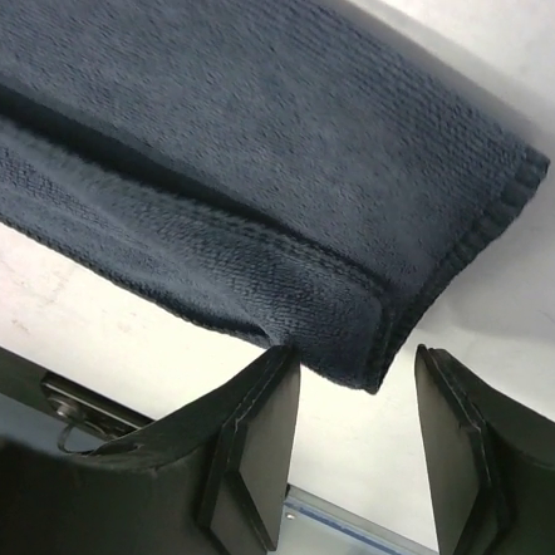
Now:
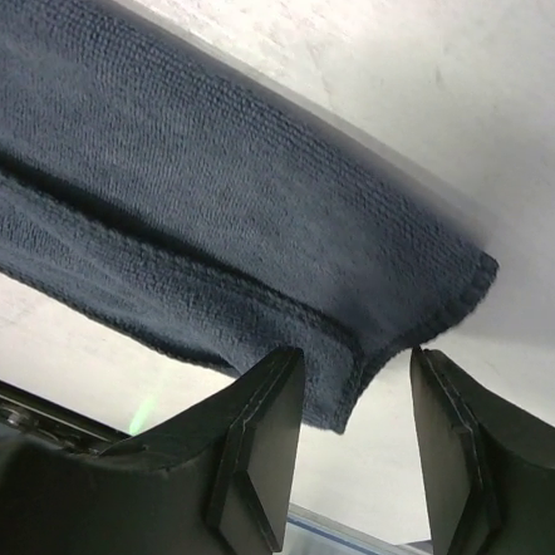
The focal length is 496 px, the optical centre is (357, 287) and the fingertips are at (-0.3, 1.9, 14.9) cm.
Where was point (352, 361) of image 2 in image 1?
[381, 312]
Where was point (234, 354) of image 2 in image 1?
[249, 306]
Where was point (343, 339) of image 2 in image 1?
[370, 287]
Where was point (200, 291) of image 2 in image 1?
[208, 237]
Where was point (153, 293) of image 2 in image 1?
[160, 241]
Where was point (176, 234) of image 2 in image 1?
[185, 166]
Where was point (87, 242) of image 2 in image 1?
[88, 188]
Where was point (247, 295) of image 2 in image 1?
[262, 240]
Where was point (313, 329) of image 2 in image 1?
[337, 277]
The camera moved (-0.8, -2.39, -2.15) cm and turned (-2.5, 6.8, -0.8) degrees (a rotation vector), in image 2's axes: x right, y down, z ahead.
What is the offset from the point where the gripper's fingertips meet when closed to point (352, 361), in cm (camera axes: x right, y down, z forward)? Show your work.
In image 1: (381, 312)
Lens distortion: small
With the camera's turn undone = (381, 312) rotated by (2.5, -6.8, 0.8) degrees = (322, 290)
Disparity in y = 290 − 361 = -71 px
Pixels from centre = 290 − 287 = 3 px
Depth = (focal length × move down − pixels from centre × move ahead) / disparity = (496 × (-2.39) − 3 × (-2.15)) / (-71) = (-1185.44 − (-6.45)) / (-71) = -1178.99 / (-71) = 16.6 cm
Right of the camera = (x − centre x) × depth / focal length = (352 − 357) × 16.6 / 496 = -0.2 cm
Down from the camera = (y − centre y) × depth / focal length = (361 − 287) × 16.6 / 496 = 2.5 cm
Offset = (right, down, depth) − fingertips = (-0.2, 2.5, 16.6) − (-0.3, 1.9, 14.9) = (0.1, 0.6, 1.7) cm
Would closing now pinch that exact spot? maybe
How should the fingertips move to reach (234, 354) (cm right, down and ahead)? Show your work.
In image 1: (249, 306)
Lens distortion: small
With the camera's turn undone = (249, 306) rotated by (2.5, -6.8, 0.8) degrees = (185, 283)
Disparity in y = 283 − 354 = -71 px
Pixels from centre = 283 − 287 = -4 px
Depth = (focal length × move down − pixels from centre × move ahead) / disparity = (496 × (-2.39) − (-4) × (-2.15)) / (-71) = (-1185.44 − 8.6) / (-71) = -1194.04 / (-71) = 16.8 cm
Right of the camera = (x − centre x) × depth / focal length = (234 − 357) × 16.8 / 496 = -4.2 cm
Down from the camera = (y − centre y) × depth / focal length = (354 − 287) × 16.8 / 496 = 2.3 cm
Offset = (right, down, depth) − fingertips = (-4.2, 2.3, 16.8) − (-0.3, 1.9, 14.9) = (-3.9, 0.4, 1.9) cm
Would closing now pinch that exact spot? no
